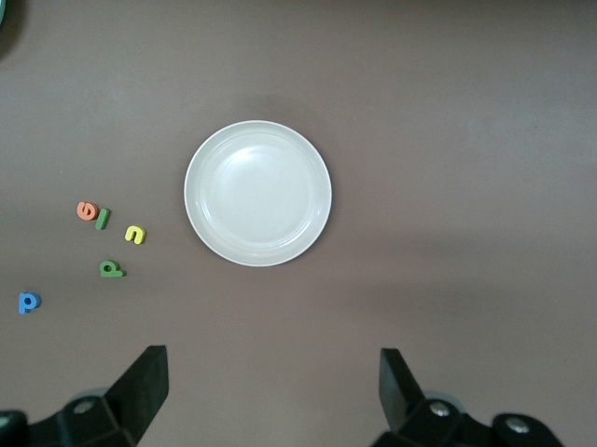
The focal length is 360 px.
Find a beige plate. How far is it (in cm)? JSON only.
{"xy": [257, 194], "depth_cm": 50.7}
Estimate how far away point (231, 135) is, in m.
0.484
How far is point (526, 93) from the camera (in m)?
0.488
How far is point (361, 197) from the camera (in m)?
0.513
